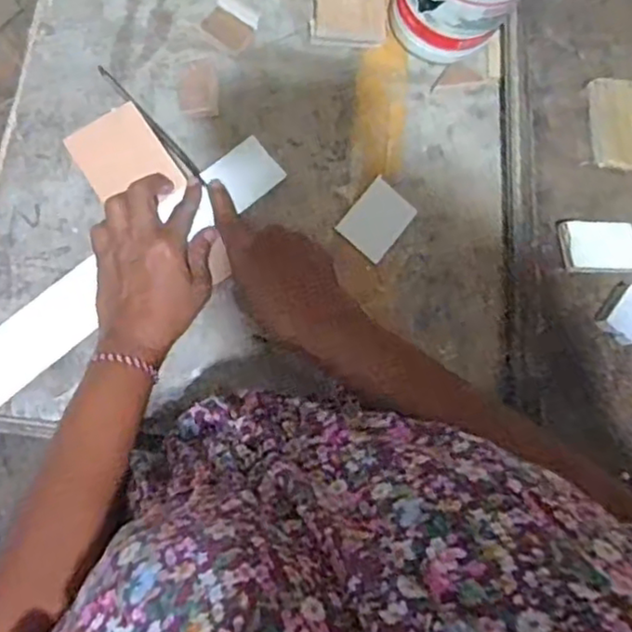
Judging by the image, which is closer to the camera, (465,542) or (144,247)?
(465,542)

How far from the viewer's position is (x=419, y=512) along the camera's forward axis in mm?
299

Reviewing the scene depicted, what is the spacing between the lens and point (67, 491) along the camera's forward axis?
0.379 meters

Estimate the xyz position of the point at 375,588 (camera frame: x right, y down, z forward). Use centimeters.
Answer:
(1.9, 9.5, 27.0)

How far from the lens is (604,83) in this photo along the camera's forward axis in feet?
1.788

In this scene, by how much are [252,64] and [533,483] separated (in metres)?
0.420

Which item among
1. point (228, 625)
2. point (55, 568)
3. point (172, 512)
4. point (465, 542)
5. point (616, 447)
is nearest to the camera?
point (228, 625)

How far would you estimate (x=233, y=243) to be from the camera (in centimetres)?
44.1

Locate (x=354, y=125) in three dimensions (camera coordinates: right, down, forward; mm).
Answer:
(34, -175, 575)

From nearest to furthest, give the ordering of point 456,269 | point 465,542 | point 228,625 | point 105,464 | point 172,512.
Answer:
point 228,625 → point 465,542 → point 172,512 → point 105,464 → point 456,269

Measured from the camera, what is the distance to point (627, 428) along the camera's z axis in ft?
1.697

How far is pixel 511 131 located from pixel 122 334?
375 millimetres

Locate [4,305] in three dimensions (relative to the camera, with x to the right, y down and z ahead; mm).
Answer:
(-247, -10, 498)

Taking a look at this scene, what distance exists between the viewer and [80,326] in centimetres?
49.4

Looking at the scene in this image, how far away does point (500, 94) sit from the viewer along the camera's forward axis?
1.956 ft

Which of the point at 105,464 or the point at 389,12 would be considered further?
the point at 389,12

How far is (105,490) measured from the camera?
38.6cm

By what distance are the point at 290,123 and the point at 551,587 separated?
1.365 feet

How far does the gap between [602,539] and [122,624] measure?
0.608 ft

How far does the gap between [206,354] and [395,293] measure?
16.2cm

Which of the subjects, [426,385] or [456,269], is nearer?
[426,385]

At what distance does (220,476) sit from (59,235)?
0.900 ft

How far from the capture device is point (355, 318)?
0.427 meters
